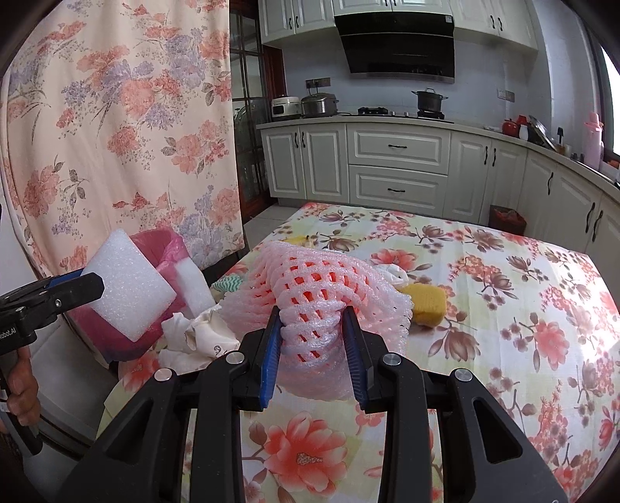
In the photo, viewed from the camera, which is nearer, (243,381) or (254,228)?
(243,381)

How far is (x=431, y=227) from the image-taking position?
447 millimetres

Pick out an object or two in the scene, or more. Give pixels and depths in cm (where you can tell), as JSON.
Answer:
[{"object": "steel cooker", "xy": [319, 104], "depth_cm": 160.3}, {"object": "peach floral curtain", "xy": [116, 127]}, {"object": "flowered cloth", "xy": [484, 279], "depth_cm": 30.5}]

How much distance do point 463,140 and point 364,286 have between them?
1627 millimetres

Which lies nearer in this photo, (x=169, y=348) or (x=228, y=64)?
(x=169, y=348)

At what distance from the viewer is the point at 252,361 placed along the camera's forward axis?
7.9cm

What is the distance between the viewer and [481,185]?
1274 mm

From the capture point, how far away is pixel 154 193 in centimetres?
48.2

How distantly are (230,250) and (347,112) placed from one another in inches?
70.39

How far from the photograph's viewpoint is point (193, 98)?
1.637 ft

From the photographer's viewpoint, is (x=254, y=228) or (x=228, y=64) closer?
(x=228, y=64)

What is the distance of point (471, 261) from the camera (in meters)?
0.344

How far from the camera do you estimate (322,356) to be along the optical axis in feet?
0.322

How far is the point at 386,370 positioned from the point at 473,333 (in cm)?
24.3

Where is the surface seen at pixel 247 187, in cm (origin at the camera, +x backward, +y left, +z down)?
(-213.5, 60.3, -64.8)

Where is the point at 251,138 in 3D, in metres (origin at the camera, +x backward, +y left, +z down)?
(-2.054, 0.574, -1.127)

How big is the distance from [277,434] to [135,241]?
1.491ft

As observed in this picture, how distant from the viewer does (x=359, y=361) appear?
7.9 centimetres
